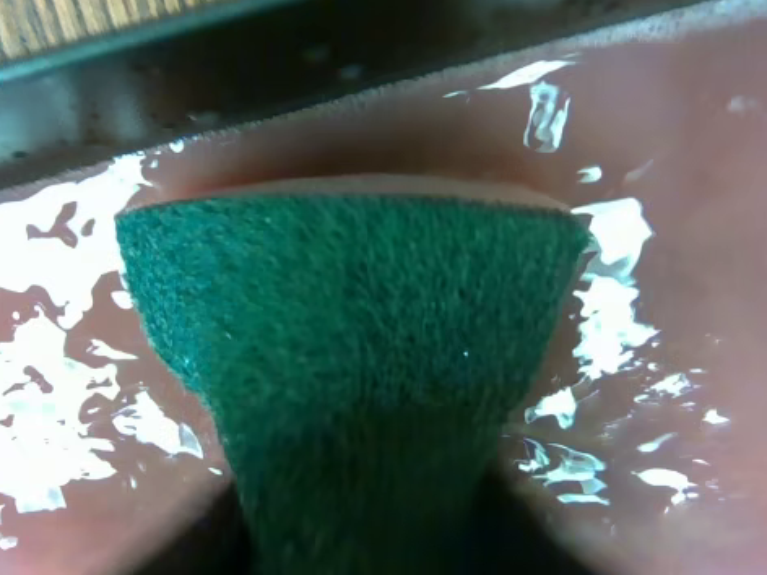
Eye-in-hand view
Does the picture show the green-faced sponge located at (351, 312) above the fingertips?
Yes.
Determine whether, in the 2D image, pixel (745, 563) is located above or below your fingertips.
Pixel (745, 563) appears below the fingertips in the 2D image.
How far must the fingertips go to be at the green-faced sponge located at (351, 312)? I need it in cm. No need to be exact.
About 5 centimeters from the green-faced sponge located at (351, 312).
